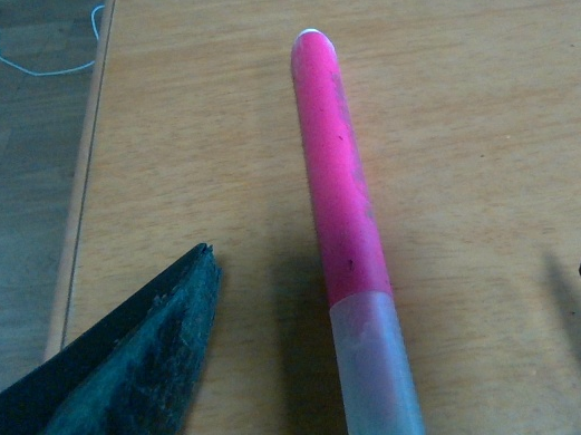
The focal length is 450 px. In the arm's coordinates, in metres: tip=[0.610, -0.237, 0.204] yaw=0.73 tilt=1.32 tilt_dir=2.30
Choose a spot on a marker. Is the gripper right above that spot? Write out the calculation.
Marker: pixel (340, 190)
Going straight down, the gripper lands at: (387, 275)
Gap right in the picture ≈ -0.011 m
Gap up in the picture ≈ 0.023 m
Picture right, in the arm's axes = (cos(yaw), sin(yaw)) = (cos(0.73), sin(0.73)) = (0.745, 0.667)
Picture up, in the arm's axes = (-sin(yaw), cos(yaw)) = (-0.667, 0.745)
Move = gap right × picture right + gap up × picture up = -0.011 × (0.745, 0.667) + 0.023 × (-0.667, 0.745) = (-0.024, 0.010) m
New position = tip + move = (0.610, -0.237) + (-0.024, 0.010) = (0.586, -0.227) m
Distance to move = √((-0.024)² + 0.010²) = 0.026 m
Lined up (within 0.02 m)? 0.026 ≥ 0.02, so no
